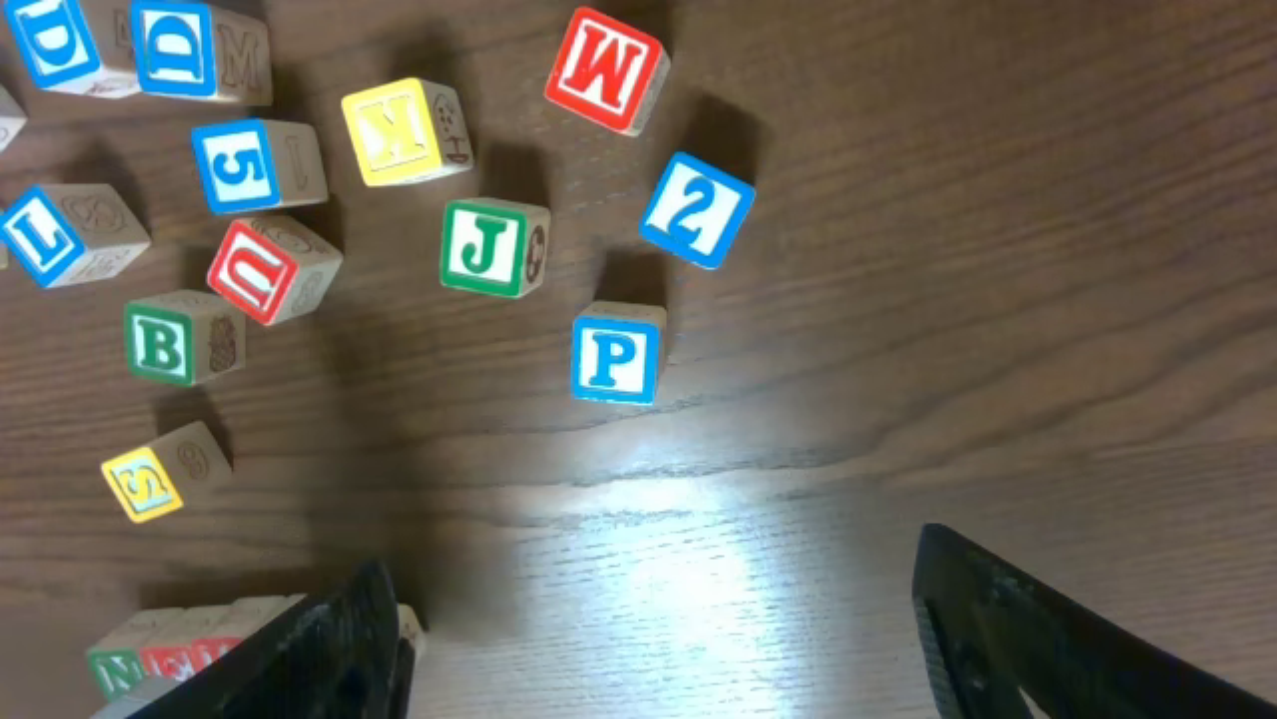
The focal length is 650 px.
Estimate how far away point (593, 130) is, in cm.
23.7
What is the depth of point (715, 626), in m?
0.286
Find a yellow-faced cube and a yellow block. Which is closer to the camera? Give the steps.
Yellow-faced cube: pixel (406, 120), depth ≈ 21.6 cm
Yellow block: pixel (134, 472), depth ≈ 27.4 cm
Comparison: 21.6 < 27.4
Closer: yellow-faced cube
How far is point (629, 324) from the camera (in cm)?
22.4
